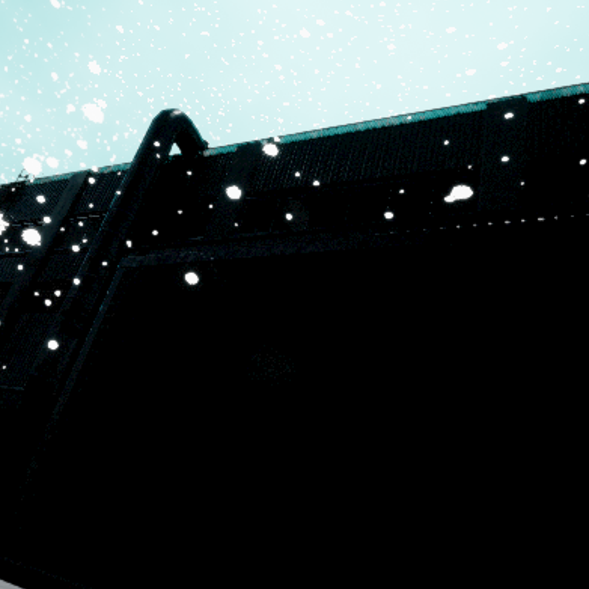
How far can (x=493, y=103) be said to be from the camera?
14979 millimetres

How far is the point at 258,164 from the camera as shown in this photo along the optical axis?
1726 cm

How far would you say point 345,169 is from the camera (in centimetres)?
1569

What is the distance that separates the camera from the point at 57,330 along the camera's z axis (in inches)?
501

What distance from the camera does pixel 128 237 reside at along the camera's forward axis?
1514cm

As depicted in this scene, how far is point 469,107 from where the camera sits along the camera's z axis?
1527 cm

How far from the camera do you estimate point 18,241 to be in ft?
65.3

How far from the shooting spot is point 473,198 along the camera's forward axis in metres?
13.6

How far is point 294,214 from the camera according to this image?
15429 millimetres
